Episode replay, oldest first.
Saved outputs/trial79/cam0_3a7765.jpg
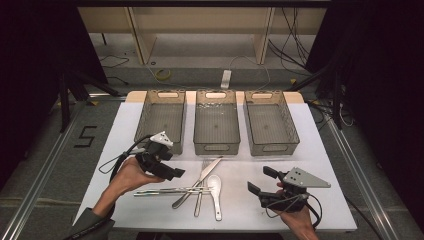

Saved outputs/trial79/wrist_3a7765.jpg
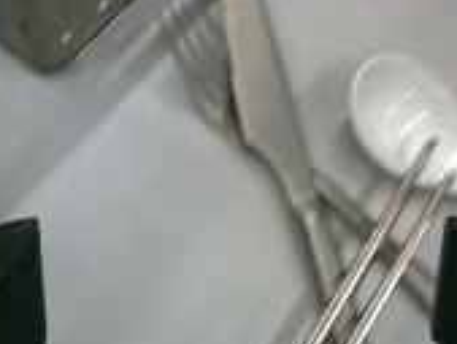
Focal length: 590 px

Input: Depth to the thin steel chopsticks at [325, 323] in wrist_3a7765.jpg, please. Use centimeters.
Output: 20.0 centimeters
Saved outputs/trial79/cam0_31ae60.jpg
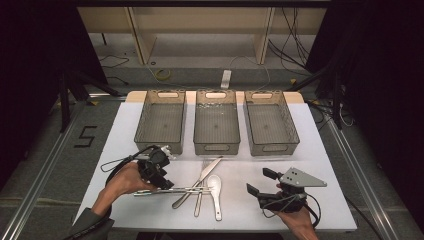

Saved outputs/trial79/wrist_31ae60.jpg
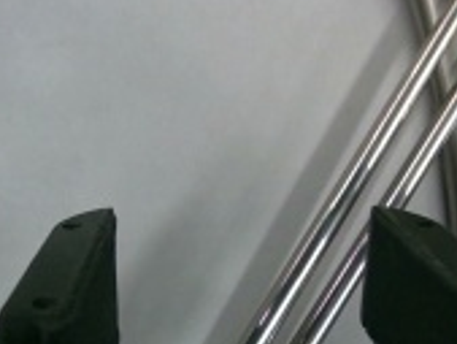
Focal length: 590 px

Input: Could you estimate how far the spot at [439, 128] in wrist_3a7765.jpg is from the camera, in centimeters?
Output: 22.9 centimeters
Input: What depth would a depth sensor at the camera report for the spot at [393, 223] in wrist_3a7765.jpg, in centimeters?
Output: 21.9 centimeters
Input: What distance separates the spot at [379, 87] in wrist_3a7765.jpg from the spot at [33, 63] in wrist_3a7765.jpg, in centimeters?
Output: 12.6 centimeters
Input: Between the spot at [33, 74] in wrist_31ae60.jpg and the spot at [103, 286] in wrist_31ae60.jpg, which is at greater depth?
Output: the spot at [33, 74] in wrist_31ae60.jpg
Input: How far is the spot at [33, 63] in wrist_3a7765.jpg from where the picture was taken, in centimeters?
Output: 21.1 centimeters
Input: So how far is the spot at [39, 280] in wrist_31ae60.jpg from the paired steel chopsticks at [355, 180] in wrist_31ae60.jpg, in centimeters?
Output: 9.1 centimeters
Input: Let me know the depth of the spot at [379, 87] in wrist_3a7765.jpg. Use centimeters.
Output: 21.9 centimeters
